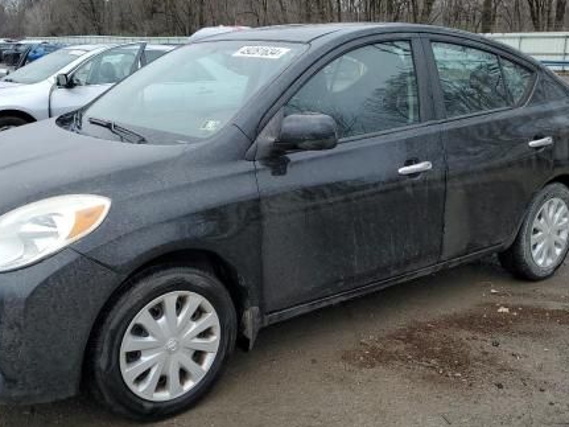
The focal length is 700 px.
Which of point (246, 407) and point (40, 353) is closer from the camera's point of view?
point (40, 353)

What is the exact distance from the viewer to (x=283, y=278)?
3382 millimetres

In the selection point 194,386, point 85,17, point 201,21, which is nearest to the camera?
point 194,386

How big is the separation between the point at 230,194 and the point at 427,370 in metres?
1.42

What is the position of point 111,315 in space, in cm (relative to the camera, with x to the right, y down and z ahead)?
(-70, 41, 280)

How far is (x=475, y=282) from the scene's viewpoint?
4.98m

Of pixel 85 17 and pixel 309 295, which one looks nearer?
pixel 309 295

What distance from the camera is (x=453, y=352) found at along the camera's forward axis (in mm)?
3859

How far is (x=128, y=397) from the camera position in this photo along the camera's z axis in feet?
9.54

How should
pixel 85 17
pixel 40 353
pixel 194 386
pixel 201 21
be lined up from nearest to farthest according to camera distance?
pixel 40 353
pixel 194 386
pixel 201 21
pixel 85 17

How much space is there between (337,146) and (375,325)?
1.21 m

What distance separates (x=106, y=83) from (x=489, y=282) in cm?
541

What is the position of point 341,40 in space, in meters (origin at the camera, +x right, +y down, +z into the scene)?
(0.30, -0.91, 3.71)

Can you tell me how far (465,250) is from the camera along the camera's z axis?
4319 mm

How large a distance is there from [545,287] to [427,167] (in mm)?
1590

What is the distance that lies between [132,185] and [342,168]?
44.3 inches

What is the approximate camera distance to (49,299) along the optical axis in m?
2.62

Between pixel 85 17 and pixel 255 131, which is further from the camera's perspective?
pixel 85 17

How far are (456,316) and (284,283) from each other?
4.74 ft

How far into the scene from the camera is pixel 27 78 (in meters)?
8.65

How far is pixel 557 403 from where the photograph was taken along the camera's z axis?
11.0 ft

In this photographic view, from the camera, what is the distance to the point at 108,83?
27.8ft

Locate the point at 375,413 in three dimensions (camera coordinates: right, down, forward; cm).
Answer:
(41, 91, 321)
